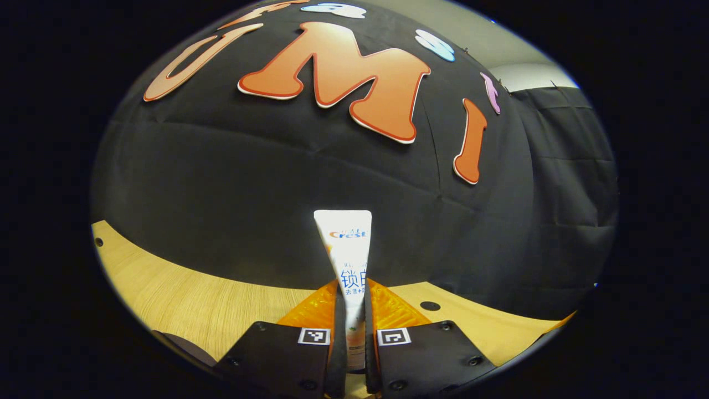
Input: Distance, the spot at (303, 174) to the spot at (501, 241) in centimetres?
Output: ~82.7 cm.
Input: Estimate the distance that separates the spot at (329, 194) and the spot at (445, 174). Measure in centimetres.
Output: ~29.5 cm.
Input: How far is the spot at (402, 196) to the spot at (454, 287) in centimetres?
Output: ~56.8 cm.
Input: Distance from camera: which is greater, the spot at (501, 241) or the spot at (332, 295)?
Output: The spot at (501, 241).
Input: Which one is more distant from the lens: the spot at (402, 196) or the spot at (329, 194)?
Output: The spot at (402, 196).
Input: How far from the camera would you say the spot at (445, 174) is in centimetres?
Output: ~39.7 cm.
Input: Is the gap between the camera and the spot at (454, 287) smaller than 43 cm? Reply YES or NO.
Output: NO.
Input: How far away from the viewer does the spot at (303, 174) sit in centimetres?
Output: ~26.9 cm.
